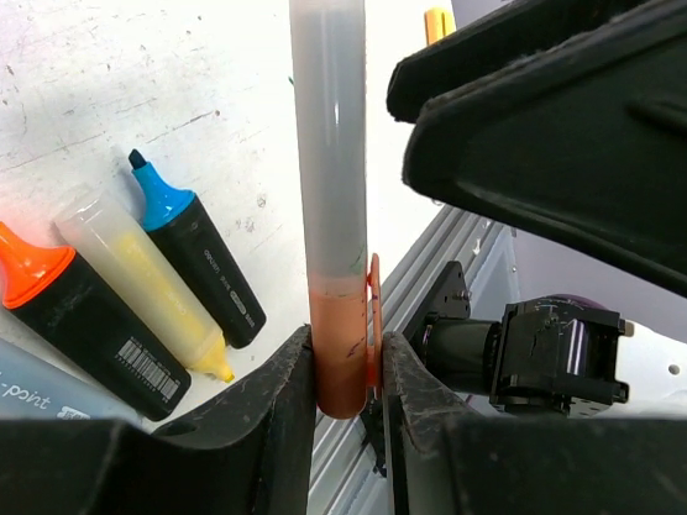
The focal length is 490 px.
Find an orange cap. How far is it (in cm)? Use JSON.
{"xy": [30, 268], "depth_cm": 15.0}
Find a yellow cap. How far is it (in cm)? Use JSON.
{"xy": [214, 364], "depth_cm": 21.6}
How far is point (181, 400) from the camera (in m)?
0.20
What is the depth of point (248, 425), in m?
0.08
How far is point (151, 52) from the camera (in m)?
0.20
